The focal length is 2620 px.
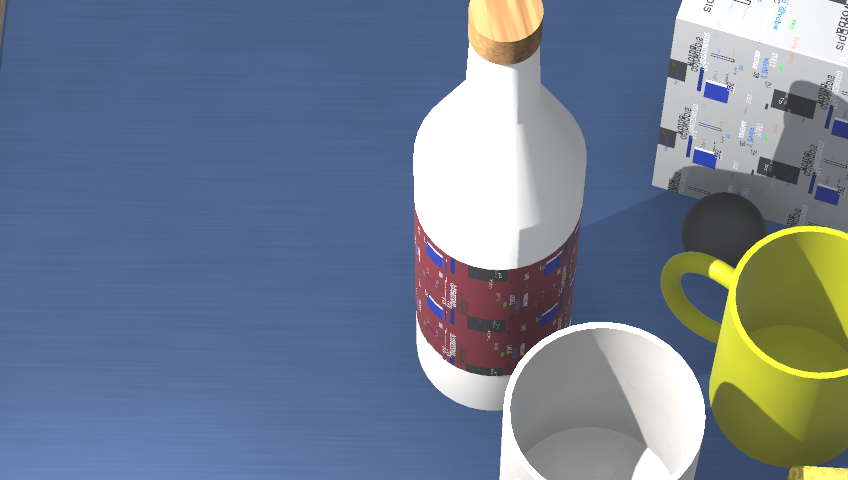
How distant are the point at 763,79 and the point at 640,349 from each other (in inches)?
5.67

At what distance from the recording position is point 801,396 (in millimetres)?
1205

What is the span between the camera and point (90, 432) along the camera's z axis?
1288 millimetres

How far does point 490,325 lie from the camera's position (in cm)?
120.9

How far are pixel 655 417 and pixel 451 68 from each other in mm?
245

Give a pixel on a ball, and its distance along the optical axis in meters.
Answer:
(723,227), 1.293 meters

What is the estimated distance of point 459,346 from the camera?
1238 millimetres

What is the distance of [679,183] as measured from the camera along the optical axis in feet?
4.397

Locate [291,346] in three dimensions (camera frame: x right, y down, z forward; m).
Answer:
(-0.066, 0.053, 1.309)

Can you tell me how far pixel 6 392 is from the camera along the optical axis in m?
1.298

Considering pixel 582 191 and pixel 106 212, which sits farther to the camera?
pixel 106 212

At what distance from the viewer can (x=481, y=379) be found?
1.262 meters

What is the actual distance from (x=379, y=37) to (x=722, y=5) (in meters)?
0.243

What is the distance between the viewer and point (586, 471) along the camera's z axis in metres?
1.272

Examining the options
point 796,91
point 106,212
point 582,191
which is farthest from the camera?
point 106,212

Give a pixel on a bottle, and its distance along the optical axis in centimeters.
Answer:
[495,211], 112.2 centimeters

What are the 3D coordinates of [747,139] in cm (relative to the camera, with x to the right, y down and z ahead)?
(15.9, -4.9, 128.2)

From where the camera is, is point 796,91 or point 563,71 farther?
point 563,71

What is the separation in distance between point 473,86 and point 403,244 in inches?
10.51
